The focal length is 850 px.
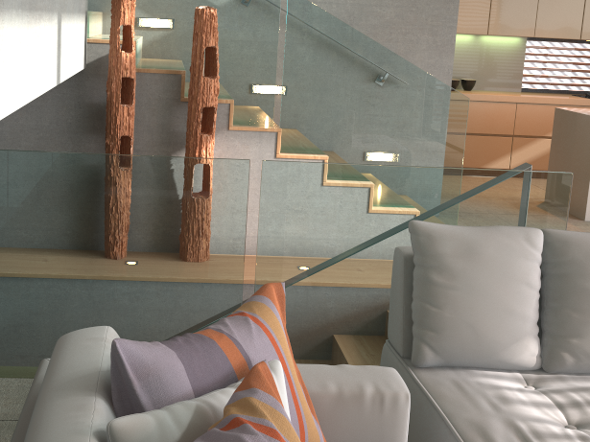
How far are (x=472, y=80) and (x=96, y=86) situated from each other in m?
5.57

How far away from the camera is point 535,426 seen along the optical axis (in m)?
2.62

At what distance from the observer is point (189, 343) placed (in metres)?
1.92

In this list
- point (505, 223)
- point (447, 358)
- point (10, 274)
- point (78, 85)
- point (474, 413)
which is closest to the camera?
point (474, 413)

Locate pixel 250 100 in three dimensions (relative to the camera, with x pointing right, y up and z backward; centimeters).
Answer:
(-29, 80, -555)

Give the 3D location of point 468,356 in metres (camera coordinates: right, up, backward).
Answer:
(0.59, -0.46, -3.00)

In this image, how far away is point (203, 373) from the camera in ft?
6.19

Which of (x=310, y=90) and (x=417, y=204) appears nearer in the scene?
(x=417, y=204)

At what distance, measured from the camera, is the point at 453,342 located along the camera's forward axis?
2.98 metres

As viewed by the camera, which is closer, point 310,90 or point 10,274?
point 10,274

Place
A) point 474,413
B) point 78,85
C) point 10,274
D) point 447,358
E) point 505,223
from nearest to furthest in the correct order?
1. point 474,413
2. point 447,358
3. point 10,274
4. point 505,223
5. point 78,85

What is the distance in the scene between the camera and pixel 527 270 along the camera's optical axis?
3033 mm

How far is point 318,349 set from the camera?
373 cm

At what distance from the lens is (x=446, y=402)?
2.74m

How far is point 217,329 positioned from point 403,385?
2.07 ft

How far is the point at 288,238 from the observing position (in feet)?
11.8

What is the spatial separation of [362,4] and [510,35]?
125 inches

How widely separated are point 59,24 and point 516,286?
234 centimetres

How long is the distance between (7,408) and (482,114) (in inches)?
278

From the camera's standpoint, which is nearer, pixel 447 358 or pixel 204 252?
pixel 447 358

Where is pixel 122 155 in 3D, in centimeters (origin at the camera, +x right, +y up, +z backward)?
(-70, 27, -340)

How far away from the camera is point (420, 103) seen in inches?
225

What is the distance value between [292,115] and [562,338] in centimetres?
294
